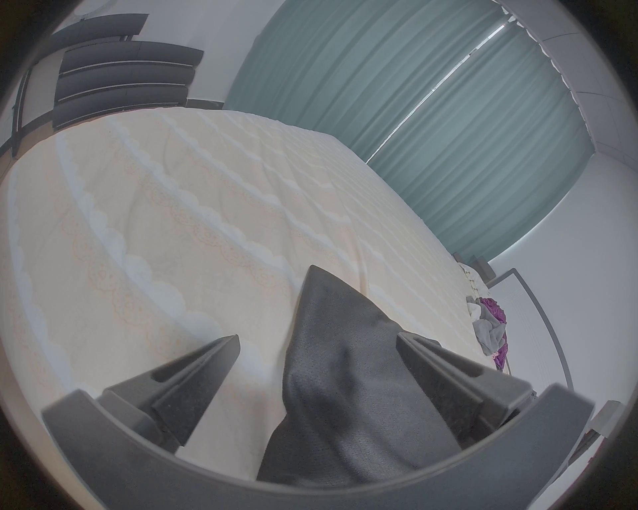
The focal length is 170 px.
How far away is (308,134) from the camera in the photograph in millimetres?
628

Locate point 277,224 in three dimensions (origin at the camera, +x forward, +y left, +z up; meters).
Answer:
(0.180, 0.043, 0.032)

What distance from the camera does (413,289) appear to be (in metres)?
0.310

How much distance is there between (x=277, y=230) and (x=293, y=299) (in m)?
0.074

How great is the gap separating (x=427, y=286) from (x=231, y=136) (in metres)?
0.518

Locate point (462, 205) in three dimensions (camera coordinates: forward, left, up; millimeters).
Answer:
(1257, -1316, 461)

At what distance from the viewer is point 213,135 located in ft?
0.682

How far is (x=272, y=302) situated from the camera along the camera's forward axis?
0.125 meters

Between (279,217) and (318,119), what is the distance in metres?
1.567

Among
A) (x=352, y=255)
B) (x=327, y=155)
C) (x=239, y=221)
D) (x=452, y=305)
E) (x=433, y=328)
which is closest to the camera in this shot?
(x=239, y=221)

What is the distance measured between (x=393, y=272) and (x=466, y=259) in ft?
6.382

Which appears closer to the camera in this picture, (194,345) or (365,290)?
(194,345)

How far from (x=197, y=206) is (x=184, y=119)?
0.216 metres

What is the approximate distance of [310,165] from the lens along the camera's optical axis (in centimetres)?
36.2

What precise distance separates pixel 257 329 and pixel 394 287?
0.228 metres

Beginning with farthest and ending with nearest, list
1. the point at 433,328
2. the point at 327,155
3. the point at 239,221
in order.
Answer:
the point at 327,155
the point at 433,328
the point at 239,221

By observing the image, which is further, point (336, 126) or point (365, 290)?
point (336, 126)

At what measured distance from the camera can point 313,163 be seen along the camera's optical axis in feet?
1.233

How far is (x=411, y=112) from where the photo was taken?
3.312 ft

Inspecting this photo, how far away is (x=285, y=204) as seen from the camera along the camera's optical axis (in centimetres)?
21.0

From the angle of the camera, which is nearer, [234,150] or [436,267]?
[234,150]

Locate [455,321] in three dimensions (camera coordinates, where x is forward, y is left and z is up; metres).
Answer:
(0.377, -0.377, -0.183)

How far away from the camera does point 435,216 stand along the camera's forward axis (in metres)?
1.415
